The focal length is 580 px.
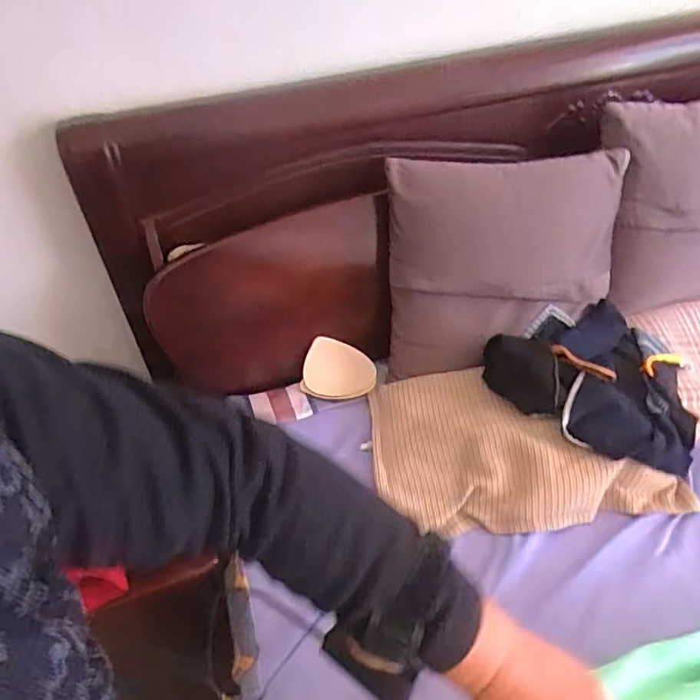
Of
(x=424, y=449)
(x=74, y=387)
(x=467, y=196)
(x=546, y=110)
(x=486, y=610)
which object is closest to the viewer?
(x=74, y=387)

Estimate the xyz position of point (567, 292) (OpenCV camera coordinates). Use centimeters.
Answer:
(39.1, -10.3, 105.1)

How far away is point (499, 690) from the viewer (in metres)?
0.371

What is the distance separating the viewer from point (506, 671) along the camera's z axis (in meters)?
0.376

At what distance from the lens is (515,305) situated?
1.025 meters

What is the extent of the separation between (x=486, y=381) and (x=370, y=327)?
1.508 ft

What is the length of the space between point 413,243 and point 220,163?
0.411 meters

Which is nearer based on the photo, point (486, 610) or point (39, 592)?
point (39, 592)

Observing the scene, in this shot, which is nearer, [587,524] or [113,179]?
[587,524]

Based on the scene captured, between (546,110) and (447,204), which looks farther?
(546,110)

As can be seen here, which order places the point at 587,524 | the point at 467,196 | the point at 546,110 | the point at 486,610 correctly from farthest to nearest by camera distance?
the point at 546,110, the point at 467,196, the point at 587,524, the point at 486,610

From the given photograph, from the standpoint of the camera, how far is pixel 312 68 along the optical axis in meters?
1.196

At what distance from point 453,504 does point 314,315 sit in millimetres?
723

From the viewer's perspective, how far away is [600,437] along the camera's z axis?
2.900ft

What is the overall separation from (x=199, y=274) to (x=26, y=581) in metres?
1.352

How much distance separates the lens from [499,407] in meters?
0.972

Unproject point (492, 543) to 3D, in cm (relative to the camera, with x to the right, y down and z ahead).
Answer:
(21.0, 28.5, 86.0)

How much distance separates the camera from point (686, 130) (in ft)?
3.661

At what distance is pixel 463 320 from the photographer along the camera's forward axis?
1.043 metres

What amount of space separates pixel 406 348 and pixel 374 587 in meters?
0.731

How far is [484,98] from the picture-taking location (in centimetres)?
108.0

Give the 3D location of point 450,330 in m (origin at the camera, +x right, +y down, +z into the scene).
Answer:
(0.183, -0.035, 1.059)

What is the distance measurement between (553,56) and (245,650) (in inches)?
45.44
